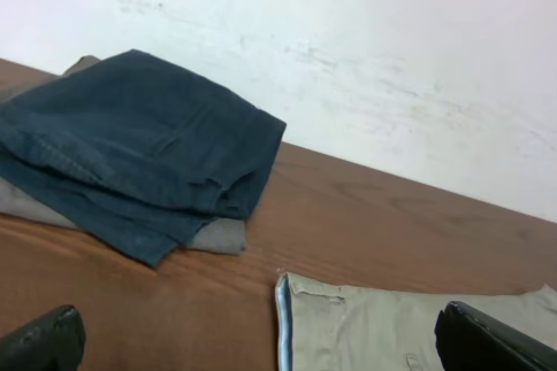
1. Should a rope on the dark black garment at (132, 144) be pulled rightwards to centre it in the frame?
Yes.
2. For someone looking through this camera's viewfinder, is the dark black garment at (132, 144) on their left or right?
Left.
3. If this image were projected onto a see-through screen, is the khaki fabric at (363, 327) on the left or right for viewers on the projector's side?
Right.
